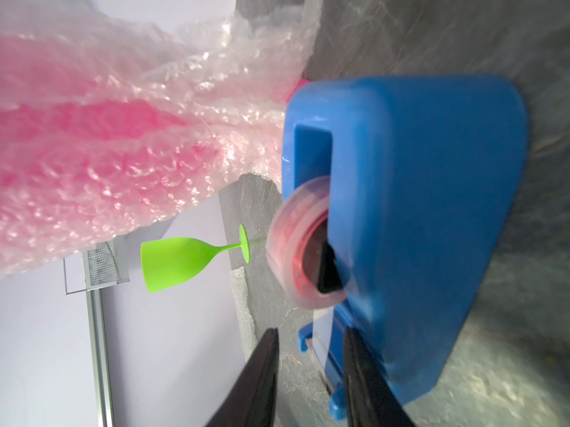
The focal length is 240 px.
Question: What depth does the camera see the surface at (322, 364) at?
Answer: about 10.1 centimeters

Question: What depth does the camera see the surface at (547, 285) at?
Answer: about 5.8 centimeters

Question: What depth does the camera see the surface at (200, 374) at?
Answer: about 79.7 centimeters

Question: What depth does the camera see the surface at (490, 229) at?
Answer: about 6.3 centimeters

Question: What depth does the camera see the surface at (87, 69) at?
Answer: about 8.1 centimeters

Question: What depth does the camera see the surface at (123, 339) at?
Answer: about 77.2 centimeters

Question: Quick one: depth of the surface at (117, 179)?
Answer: about 9.2 centimeters

